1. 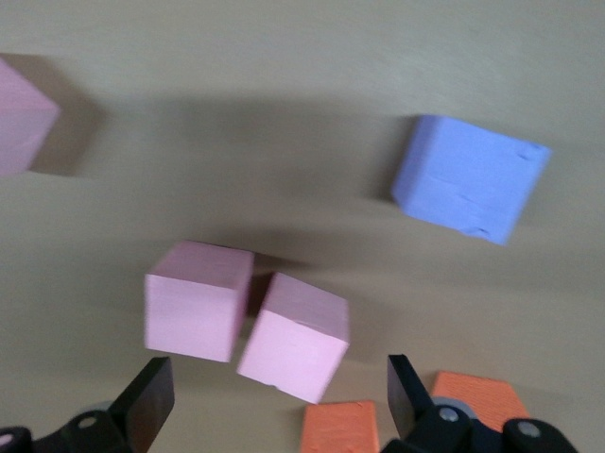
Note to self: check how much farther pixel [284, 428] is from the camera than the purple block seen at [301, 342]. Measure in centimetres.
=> Approximately 10.4 cm
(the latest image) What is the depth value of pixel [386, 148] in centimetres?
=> Approximately 25.9 cm
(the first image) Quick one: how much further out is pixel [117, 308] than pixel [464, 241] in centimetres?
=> Approximately 5.1 cm
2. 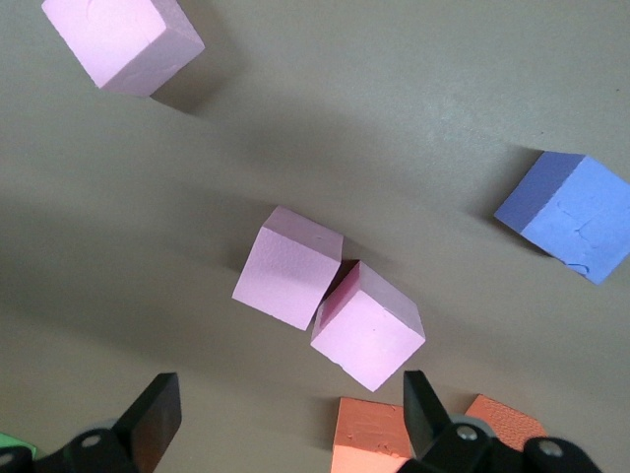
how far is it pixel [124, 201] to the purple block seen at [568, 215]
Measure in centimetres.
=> Approximately 33.9 cm
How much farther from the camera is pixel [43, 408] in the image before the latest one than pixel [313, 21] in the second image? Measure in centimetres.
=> 10.2 cm
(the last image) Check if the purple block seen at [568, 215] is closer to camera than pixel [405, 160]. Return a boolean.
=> True
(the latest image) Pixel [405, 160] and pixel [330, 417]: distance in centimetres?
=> Approximately 25.2 cm
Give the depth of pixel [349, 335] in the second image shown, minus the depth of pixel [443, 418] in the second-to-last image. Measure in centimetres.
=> 17.2 cm
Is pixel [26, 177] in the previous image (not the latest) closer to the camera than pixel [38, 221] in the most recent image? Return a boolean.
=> True
